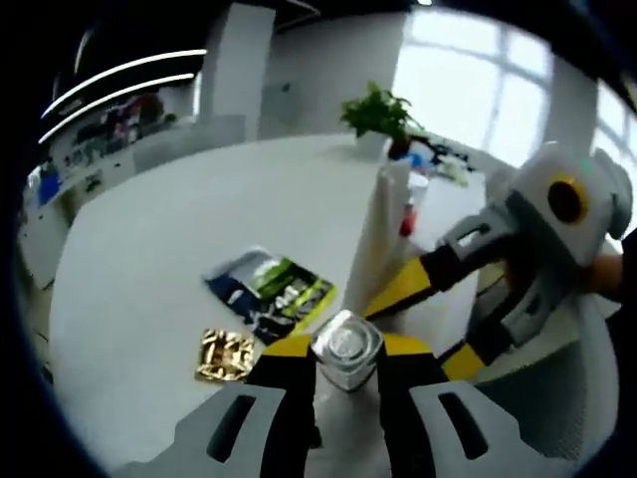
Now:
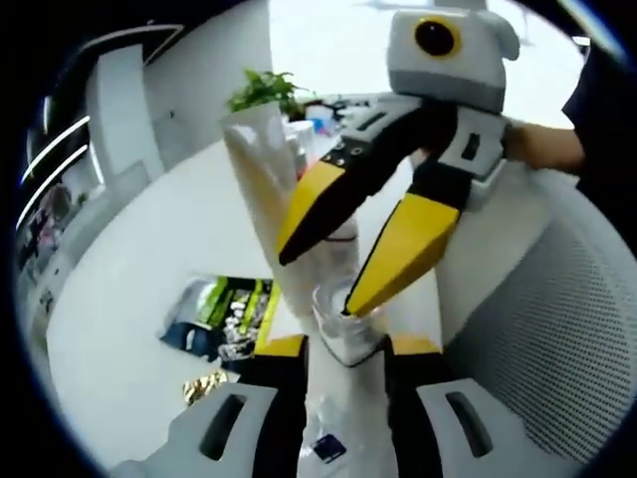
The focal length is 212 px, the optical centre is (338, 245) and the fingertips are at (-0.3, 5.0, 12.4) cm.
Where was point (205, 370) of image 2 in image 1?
[236, 327]
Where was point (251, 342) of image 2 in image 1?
[290, 325]
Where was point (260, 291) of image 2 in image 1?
[317, 288]
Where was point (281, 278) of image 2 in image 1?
[340, 288]
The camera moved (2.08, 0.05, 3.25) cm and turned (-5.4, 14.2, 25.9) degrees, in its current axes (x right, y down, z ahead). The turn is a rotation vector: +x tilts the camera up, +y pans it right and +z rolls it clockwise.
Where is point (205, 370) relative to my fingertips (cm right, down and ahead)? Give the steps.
Match in image 1: (236, 327)
Lens distortion: too large to triangulate
Estimated depth ≈ 15.3 cm
Right of the camera ≈ -13.4 cm
Down from the camera ≈ 12.7 cm
Offset = (right, down, depth) - fingertips = (-13.4, 12.7, 15.3) - (-0.3, 5.0, 12.4) = (-13.1, 7.7, 2.9) cm
Between the fingers? no
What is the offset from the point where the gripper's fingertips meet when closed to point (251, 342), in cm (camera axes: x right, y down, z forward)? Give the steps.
Match in image 1: (290, 325)
Lens distortion: too large to triangulate
Estimated depth ≈ 18.1 cm
Right of the camera ≈ -8.7 cm
Down from the camera ≈ 9.6 cm
Offset = (right, down, depth) - fingertips = (-8.7, 9.6, 18.1) - (-0.3, 5.0, 12.4) = (-8.4, 4.6, 5.7) cm
Between the fingers? no
